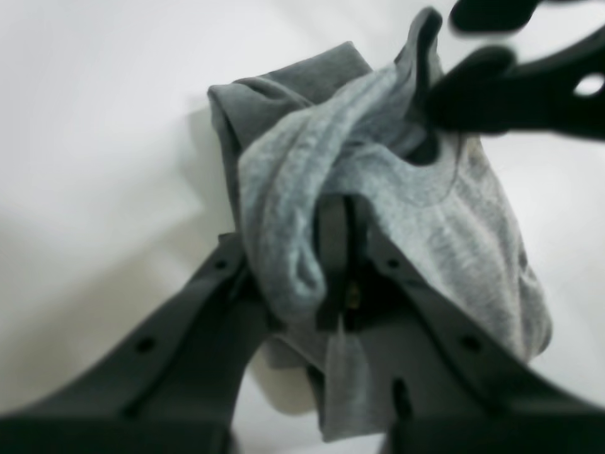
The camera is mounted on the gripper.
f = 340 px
[request] what depth is pixel [86, 220] at
[mm]
[reply] Approximately 221 mm.
[request] For this image, determine the depth of pixel [154, 73]. [mm]
[reply] Maybe 243 mm.
[request] What's the distance to pixel [128, 220] from the camera position (mm)?
[reply] The depth is 221 mm.
[request] which is deeper pixel [43, 68] or pixel [14, 353]
[reply] Pixel [43, 68] is further.
[request] i need the depth for pixel [168, 84]
[mm]
[reply] Approximately 241 mm.
[request] Work out how far pixel [535, 262] is from the camera's viewpoint. [mm]
[reply] It's 229 mm away.
[request] Roughly how far is pixel [168, 84] from pixel [43, 68] in the actual scene (mm)?
[reply] Roughly 90 mm.
